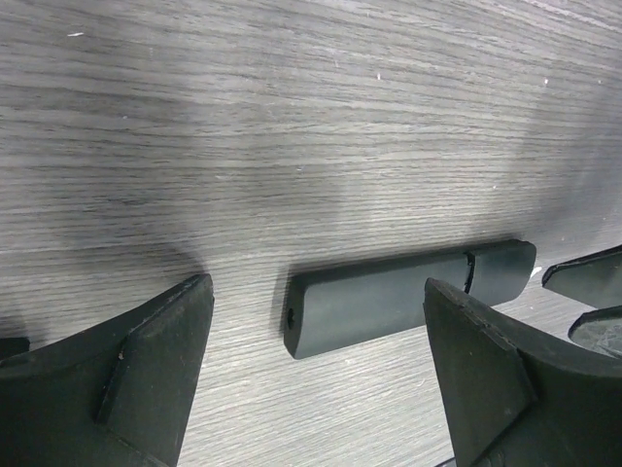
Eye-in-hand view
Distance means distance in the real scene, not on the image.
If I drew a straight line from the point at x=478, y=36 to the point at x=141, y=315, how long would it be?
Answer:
15.3 cm
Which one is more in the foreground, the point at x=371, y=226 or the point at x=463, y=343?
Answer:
The point at x=463, y=343
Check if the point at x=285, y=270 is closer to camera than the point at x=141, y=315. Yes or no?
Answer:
No
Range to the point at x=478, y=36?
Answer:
15.9 cm
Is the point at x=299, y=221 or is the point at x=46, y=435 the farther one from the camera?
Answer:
The point at x=299, y=221
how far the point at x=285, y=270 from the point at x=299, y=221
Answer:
2.2 cm
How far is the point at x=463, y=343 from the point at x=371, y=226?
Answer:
8.0 cm
